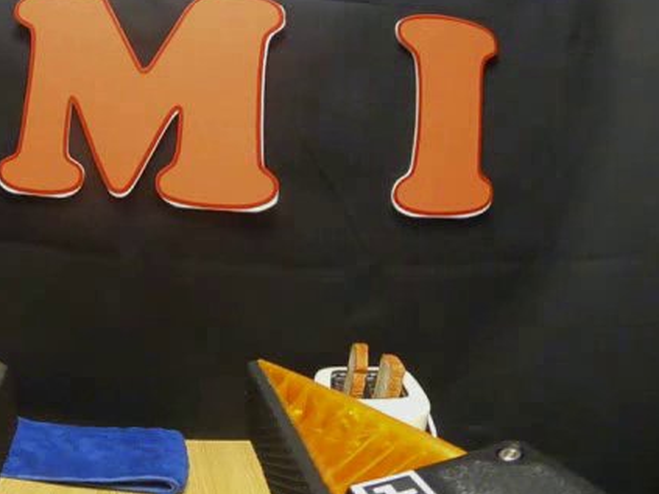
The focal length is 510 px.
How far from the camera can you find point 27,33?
48.7cm

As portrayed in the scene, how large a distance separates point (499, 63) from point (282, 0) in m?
0.322

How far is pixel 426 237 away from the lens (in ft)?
2.065

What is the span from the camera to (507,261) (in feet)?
2.152

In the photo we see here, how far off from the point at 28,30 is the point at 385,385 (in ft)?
2.143

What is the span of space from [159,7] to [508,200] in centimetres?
54.2

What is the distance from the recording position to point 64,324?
547 millimetres

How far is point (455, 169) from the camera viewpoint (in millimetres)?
622

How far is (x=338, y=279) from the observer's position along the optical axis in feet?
2.020

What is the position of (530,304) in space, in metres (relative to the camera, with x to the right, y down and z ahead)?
(0.298, 0.103, 0.671)

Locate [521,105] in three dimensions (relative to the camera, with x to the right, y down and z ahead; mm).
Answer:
(288, -198, 645)

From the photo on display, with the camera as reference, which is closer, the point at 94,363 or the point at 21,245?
the point at 21,245

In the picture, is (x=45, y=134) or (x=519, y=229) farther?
(x=519, y=229)

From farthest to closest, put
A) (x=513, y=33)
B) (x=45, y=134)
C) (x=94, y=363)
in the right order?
(x=513, y=33), (x=94, y=363), (x=45, y=134)

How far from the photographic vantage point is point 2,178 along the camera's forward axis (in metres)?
0.493

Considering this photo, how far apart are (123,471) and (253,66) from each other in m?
0.569

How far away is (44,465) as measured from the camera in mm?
466

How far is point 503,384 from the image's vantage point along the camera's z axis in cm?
68.3

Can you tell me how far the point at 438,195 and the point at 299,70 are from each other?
0.806 ft

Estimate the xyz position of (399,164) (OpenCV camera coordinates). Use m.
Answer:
(0.090, -0.109, 0.610)

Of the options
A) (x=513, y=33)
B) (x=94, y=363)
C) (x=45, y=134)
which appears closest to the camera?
(x=45, y=134)

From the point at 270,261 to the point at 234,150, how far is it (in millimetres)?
154
